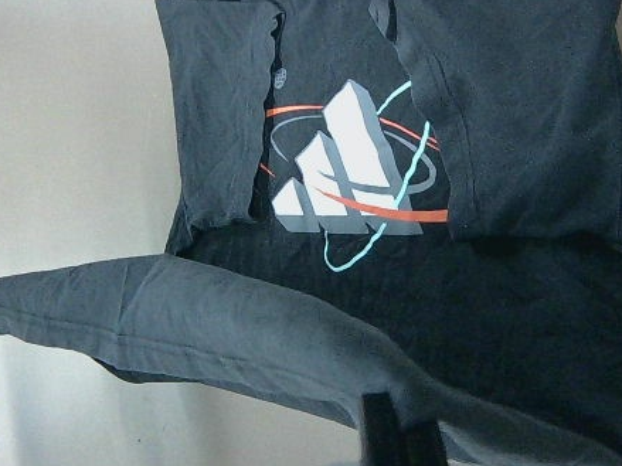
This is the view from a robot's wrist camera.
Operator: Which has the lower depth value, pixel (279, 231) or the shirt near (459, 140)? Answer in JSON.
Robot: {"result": "shirt near (459, 140)"}
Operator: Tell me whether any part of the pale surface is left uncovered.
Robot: Yes, the pale surface is bare along the left side and in the lower left corner.
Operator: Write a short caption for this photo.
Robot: A dark garment with a white three-bar logo lies partly folded on a pale surface.
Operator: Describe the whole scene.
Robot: A dark, nearly black piece of clothing is spread over a pale surface, with some of its fabric folded over. A graphic of three slanted white bars with grey sides is printed on it, crossed by orange, grey and light turquoise curved lines. The dark tips of what looks like a gripper show at the bottom edge.
